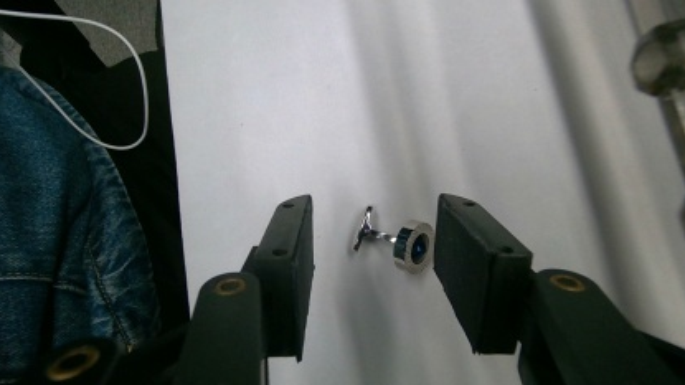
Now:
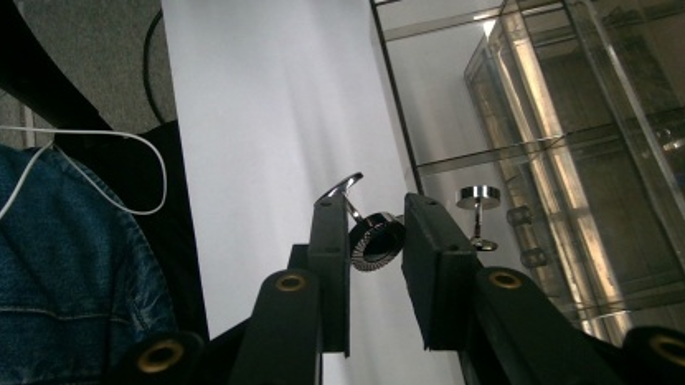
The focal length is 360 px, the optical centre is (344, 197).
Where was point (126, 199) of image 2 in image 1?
[101, 130]
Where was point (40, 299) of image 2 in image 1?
out of view
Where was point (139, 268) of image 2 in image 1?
[107, 218]
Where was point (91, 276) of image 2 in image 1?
[26, 221]
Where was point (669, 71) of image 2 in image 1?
out of view
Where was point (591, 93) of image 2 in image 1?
out of view
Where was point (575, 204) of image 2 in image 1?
out of view
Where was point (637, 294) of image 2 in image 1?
out of view
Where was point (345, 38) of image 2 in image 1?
out of view
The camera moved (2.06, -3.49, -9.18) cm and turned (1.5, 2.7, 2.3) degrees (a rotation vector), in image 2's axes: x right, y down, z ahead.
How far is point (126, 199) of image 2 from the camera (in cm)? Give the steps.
Match in image 1: (101, 130)
Lens distortion: small
With the camera's turn undone = (101, 130) rotated by (-1.5, -2.7, -2.3) degrees = (74, 148)
Disparity in x = 74 - 126 = -52 px
Pixels from centre = 74 - 344 = -270 px
Depth = (focal length * move right - pixels from centre * move ahead) / disparity = (360 * 2.06 - (-270) * (-9.18)) / (-52) = (741.6 - 2478.6) / (-52) = -1737 / (-52) = 33.4 cm
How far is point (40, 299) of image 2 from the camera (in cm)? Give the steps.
Match in image 1: out of view, so can't triangulate
Estimated depth: about 22.2 cm
